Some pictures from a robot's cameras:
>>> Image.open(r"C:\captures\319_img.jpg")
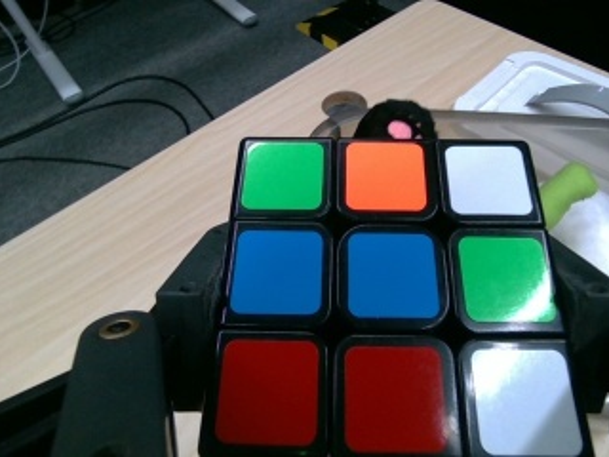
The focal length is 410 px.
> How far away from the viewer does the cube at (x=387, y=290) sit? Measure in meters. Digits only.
0.076
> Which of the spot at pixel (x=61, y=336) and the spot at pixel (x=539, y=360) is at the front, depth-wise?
spot at pixel (x=539, y=360)
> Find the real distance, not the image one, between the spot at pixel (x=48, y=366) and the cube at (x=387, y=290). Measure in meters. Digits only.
0.326
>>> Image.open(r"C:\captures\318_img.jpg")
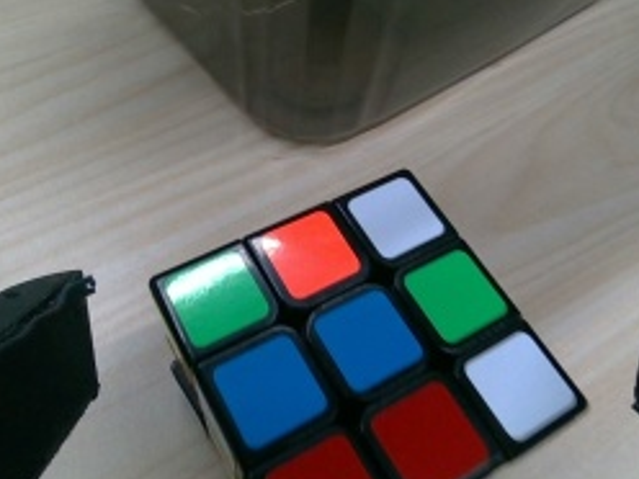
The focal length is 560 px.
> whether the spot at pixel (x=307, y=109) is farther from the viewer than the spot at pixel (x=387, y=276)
Yes
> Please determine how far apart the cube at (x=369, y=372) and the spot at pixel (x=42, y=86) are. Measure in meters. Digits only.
0.162
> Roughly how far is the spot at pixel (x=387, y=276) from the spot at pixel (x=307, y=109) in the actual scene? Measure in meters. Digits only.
0.084
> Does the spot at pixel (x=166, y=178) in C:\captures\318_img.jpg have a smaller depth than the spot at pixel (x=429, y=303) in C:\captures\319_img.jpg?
No
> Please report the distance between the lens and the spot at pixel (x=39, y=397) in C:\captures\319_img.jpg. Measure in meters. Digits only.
0.065
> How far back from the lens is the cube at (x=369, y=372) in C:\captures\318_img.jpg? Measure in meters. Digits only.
0.092
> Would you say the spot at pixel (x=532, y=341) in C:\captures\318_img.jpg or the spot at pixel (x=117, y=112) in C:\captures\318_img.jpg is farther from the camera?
spot at pixel (x=117, y=112) in C:\captures\318_img.jpg
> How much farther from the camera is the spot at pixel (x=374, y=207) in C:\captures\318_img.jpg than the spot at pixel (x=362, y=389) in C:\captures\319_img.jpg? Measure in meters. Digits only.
0.041
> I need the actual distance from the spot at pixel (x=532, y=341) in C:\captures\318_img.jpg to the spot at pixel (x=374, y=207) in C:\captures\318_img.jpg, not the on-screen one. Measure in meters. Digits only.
0.038
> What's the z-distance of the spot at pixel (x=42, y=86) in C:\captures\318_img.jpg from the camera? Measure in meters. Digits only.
0.193
